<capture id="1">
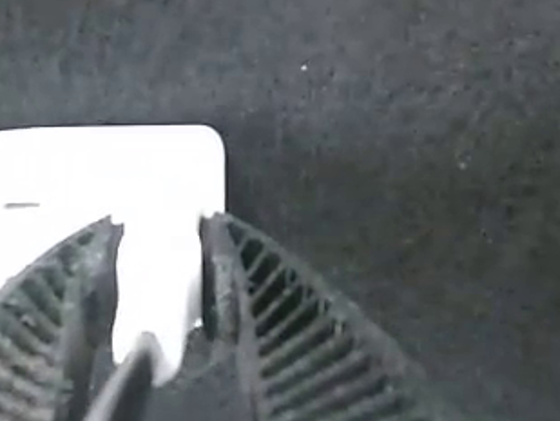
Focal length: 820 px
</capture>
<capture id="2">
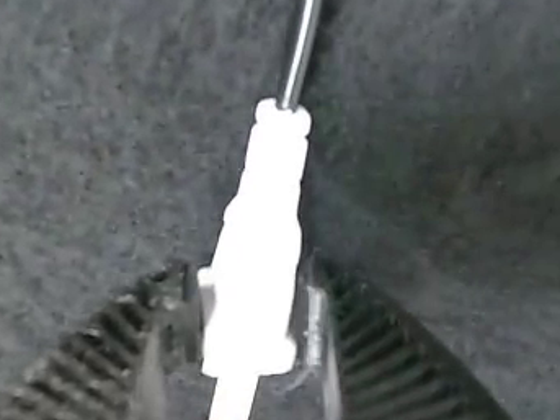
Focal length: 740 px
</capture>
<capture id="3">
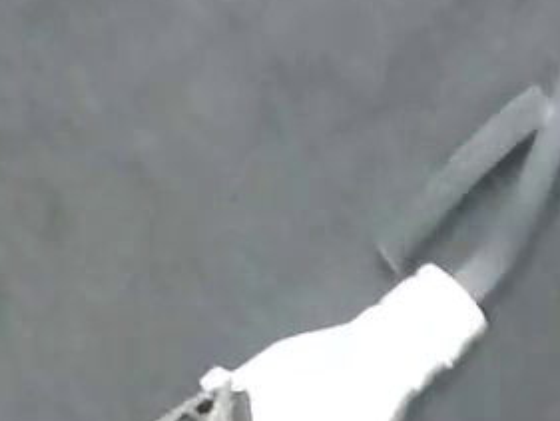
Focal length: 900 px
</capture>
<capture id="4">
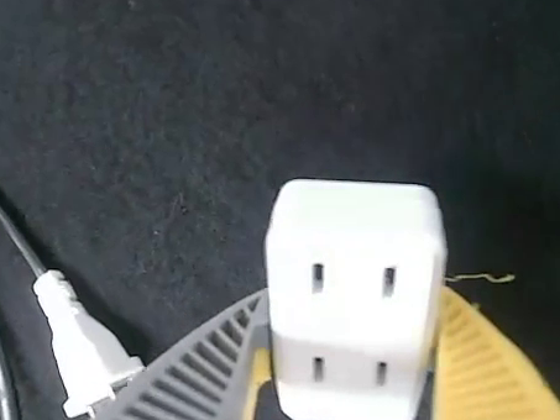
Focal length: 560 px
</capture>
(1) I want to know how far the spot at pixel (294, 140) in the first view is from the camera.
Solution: About 5.2 inches from the camera.
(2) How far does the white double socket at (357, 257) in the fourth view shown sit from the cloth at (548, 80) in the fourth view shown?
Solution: That's roughly 2.3 inches.
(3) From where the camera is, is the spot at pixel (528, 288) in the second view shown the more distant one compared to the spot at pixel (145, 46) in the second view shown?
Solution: Yes.
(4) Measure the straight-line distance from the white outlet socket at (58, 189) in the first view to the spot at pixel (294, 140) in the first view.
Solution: Around 1.5 inches.
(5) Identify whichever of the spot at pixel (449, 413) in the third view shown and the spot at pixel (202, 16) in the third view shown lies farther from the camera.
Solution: That would be the spot at pixel (202, 16) in the third view shown.
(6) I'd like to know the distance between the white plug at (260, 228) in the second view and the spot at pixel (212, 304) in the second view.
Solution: My estimate is 0.6 inches.
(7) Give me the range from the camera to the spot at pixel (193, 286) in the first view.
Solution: Roughly 4.8 inches.
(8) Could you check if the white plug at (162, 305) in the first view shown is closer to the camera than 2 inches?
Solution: No.
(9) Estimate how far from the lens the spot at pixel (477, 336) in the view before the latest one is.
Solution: Roughly 5.2 inches.
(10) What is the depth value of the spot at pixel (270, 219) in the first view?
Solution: Estimated at 5.4 inches.
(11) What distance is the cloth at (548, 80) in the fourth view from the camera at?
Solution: Estimated at 4.6 inches.
